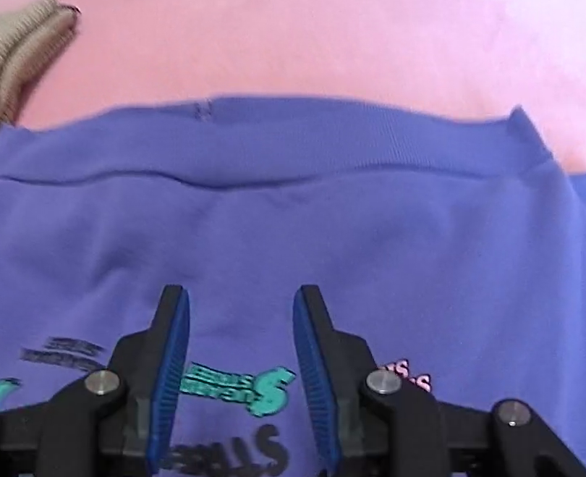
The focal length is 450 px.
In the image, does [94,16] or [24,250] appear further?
[94,16]

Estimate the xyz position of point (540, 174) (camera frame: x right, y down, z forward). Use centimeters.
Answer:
(15.3, -3.4, 24.0)

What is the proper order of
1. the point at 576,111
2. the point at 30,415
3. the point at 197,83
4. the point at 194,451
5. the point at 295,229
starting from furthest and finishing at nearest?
the point at 197,83, the point at 576,111, the point at 295,229, the point at 194,451, the point at 30,415

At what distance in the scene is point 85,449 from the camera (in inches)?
2.42

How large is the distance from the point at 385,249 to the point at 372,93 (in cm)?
18.0

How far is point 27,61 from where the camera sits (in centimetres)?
38.6

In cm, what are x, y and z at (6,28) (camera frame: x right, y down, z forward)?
(-31.9, -23.0, 38.0)

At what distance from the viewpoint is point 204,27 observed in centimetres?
43.7

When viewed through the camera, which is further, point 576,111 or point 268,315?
point 576,111

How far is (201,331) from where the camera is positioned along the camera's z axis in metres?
0.194

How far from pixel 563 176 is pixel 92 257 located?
285 millimetres

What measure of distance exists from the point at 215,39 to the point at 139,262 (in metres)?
0.292

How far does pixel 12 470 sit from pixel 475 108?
358 mm

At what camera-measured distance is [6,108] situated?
0.368 metres

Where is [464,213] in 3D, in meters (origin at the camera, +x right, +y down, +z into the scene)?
(0.093, -0.012, 0.227)

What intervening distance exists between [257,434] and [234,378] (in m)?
0.027

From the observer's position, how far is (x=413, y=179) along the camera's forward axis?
0.240 m

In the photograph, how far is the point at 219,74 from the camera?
0.381 meters

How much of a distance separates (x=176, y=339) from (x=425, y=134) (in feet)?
0.707

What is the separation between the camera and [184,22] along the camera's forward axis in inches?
17.80

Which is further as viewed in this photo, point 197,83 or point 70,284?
point 197,83

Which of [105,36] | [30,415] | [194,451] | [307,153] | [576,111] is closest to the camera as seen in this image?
[30,415]

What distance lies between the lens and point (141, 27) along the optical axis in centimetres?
46.0
